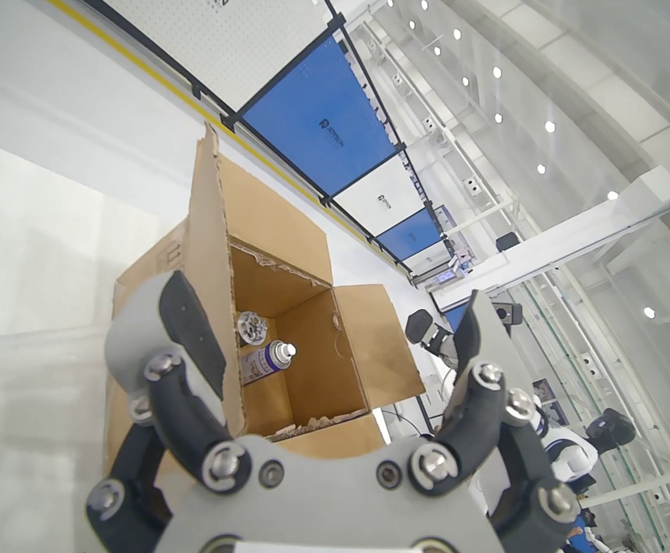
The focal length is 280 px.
the depth at pixel x=98, y=122 in metres? About 1.21 m.
If I'm looking through this camera, how far away is pixel x=151, y=533 in metres? About 0.06 m.
What's the camera depth reading for pixel x=413, y=404 in metres? About 2.89 m.
Tell me how far it is between pixel x=413, y=404 and pixel x=98, y=122. Measure in metres. About 3.27 m.
What's the camera depth reading for pixel x=118, y=106 in metres? About 1.36 m.
Would you say pixel x=494, y=35 or pixel x=169, y=27 is farther from the camera? Pixel x=494, y=35.
how far pixel x=169, y=27 from pixel x=151, y=533
Measure in metres. About 2.49 m.
